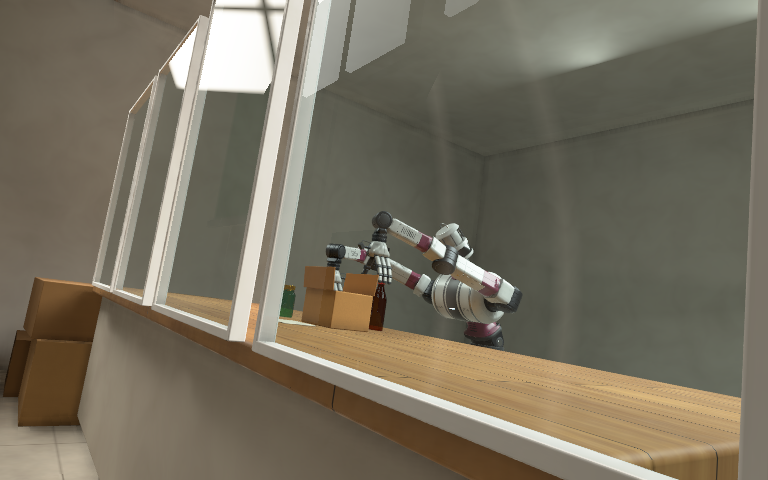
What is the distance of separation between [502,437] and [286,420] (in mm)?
559

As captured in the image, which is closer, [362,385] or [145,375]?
[362,385]

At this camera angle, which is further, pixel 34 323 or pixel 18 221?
pixel 18 221

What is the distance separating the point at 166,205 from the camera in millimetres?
1556

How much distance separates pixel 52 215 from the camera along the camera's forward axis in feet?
13.355

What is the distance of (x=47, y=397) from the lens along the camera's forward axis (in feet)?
8.886

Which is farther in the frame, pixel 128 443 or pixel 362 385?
pixel 128 443

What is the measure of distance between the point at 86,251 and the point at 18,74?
1487mm

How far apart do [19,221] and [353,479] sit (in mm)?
4357

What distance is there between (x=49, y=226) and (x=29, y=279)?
0.445 meters

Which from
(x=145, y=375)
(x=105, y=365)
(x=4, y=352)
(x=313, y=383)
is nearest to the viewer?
(x=313, y=383)

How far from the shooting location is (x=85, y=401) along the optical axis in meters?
2.625

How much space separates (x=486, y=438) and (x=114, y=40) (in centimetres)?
504.4

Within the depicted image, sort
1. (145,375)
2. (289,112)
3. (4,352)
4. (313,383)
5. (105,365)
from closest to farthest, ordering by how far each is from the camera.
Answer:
(313,383), (145,375), (105,365), (4,352), (289,112)

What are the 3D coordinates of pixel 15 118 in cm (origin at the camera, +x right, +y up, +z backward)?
(-291.5, 96.1, -394.4)

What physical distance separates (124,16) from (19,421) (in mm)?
3463

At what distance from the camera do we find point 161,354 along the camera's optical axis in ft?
5.191

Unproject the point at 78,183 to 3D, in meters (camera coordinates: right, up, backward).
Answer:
(-2.563, 0.474, -4.183)

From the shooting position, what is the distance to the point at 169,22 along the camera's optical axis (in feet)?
15.150

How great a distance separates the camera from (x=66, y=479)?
2.076 m

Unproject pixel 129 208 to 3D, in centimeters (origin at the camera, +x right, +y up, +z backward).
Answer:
(-107.6, 13.3, -210.8)

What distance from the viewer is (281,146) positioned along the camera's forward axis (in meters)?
5.275

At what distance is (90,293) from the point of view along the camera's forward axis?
114.92 inches
